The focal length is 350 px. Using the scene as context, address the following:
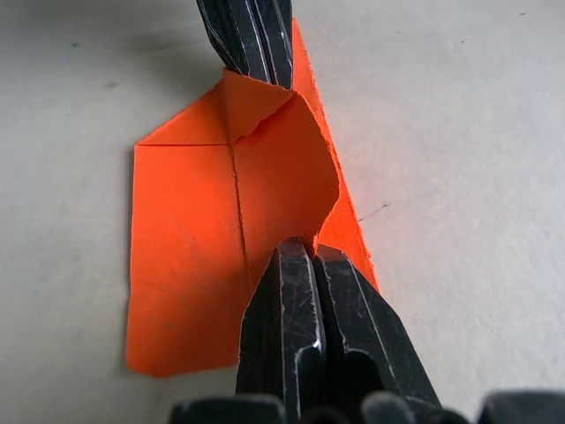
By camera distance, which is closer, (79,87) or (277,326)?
(277,326)

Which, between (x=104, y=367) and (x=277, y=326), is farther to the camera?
(x=104, y=367)

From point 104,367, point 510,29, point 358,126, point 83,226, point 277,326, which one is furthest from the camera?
point 510,29

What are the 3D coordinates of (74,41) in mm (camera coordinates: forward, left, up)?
(152, 93, 75)

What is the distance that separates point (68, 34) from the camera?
0.15m

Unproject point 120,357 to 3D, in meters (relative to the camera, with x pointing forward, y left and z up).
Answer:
(0.091, 0.043, -0.039)

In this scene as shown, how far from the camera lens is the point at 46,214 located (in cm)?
11.1

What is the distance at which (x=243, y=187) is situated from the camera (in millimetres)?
118

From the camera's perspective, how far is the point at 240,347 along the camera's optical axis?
0.06 m

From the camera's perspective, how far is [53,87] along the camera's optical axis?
13.9 cm

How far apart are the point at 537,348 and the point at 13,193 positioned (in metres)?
0.17

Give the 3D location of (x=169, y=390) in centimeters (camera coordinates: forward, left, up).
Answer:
(8.8, 2.9, -4.6)

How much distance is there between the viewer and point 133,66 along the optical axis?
147 millimetres

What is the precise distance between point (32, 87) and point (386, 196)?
145mm

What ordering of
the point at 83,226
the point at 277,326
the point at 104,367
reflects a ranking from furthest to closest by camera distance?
the point at 83,226
the point at 104,367
the point at 277,326

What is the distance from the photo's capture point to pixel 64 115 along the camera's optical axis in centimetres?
13.3

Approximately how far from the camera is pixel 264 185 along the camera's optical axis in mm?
118

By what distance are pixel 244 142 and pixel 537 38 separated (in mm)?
151

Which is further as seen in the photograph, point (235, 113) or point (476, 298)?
point (235, 113)

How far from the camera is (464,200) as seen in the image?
0.12 m

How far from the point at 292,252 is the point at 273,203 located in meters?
0.03

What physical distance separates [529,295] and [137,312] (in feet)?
0.38

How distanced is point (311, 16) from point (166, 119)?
92 millimetres
